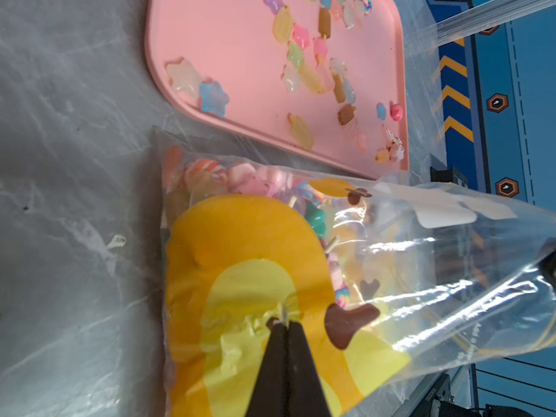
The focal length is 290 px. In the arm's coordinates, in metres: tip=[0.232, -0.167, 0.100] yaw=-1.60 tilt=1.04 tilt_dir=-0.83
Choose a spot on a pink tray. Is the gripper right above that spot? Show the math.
Pink tray: at (210, 18)
Spot straight below the gripper: (246, 324)
Gap right in the picture ~ 0.017 m (as if seen from straight overhead; perspective puts the point's pixel left of the landing spot)
Gap up in the picture ~ 0.160 m
Picture right, in the arm's axes = (cos(yaw), sin(yaw)) = (cos(-1.60), sin(-1.60)) = (-0.029, -1.000)
Picture up, in the arm's axes = (-sin(yaw), cos(yaw)) = (1.000, -0.029)
Move = gap right * picture right + gap up * picture up = 0.017 * (-0.029, -1.000) + 0.160 * (1.000, -0.029) = (0.160, -0.022) m
Target = tip + move = (0.232, -0.167) + (0.160, -0.022) = (0.392, -0.189) m
Distance to move = sqrt(0.160**2 + (-0.022)**2) = 0.162 m
Lined up (within 0.02 m)? 0.162 >= 0.02, so no
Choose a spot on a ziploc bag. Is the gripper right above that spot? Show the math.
Ziploc bag: at (430, 285)
Spot straight below the gripper: (246, 324)
Gap right in the picture ~ 0.075 m
Gap up in the picture ~ 0.009 m
Picture right, in the arm's axes = (cos(yaw), sin(yaw)) = (cos(-1.60), sin(-1.60)) = (-0.029, -1.000)
Picture up, in the arm's axes = (-sin(yaw), cos(yaw)) = (1.000, -0.029)
Move = gap right * picture right + gap up * picture up = 0.075 * (-0.029, -1.000) + 0.009 * (1.000, -0.029) = (0.007, -0.075) m
Target = tip + move = (0.232, -0.167) + (0.007, -0.075) = (0.239, -0.242) m
Distance to move = sqrt(0.007**2 + (-0.075)**2) = 0.075 m
Lined up (within 0.02 m)? 0.075 >= 0.02, so no
